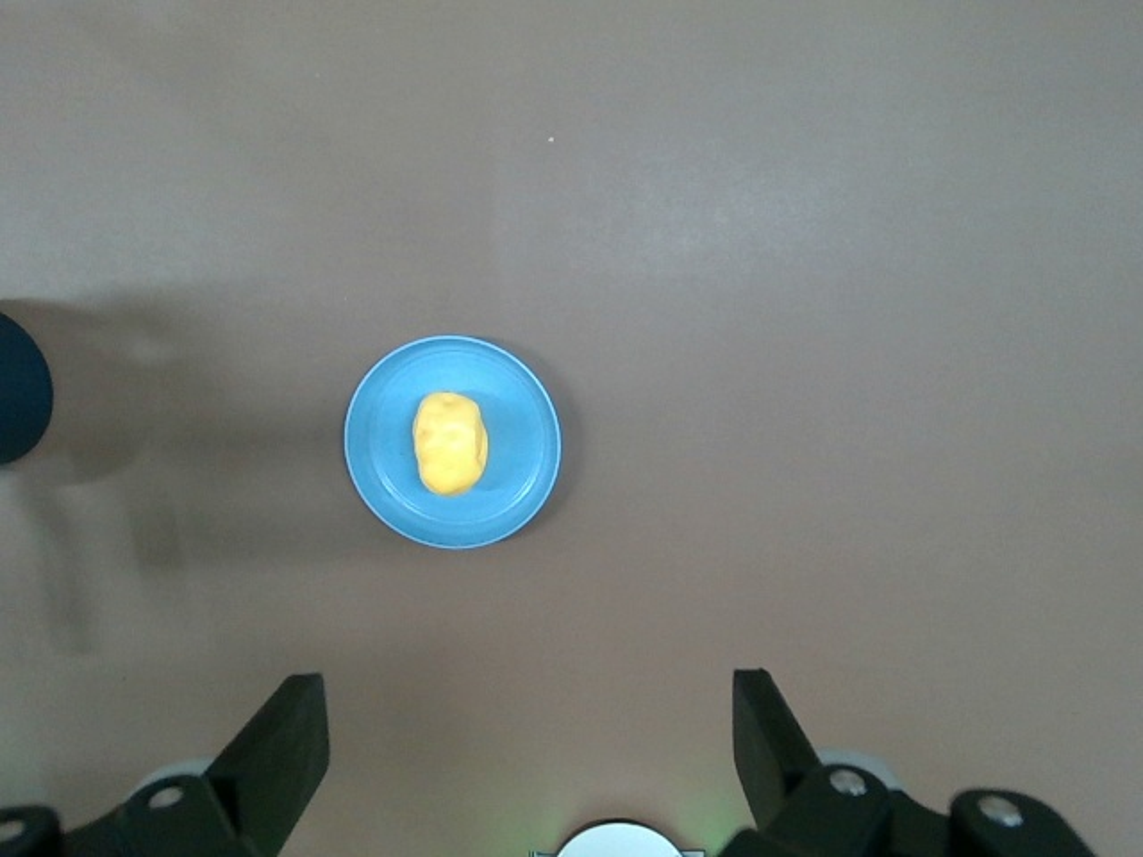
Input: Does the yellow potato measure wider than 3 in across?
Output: no
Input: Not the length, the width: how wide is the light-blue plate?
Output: 7.7 in or so.
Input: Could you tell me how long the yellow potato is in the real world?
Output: 3.5 in end to end.
